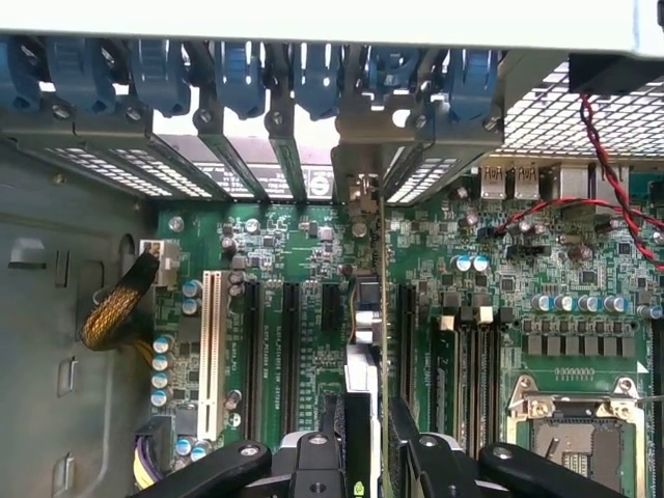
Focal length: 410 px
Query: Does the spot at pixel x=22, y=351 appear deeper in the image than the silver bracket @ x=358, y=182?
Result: No.
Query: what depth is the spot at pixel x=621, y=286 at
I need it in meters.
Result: 0.226 m.
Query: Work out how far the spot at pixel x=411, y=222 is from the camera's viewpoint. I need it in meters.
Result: 0.226 m.
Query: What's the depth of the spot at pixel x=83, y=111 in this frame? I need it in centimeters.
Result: 11.3 cm.
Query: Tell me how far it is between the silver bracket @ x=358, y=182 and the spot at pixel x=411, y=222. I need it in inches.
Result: 2.4 in.
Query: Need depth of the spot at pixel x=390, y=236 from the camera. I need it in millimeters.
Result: 225 mm.
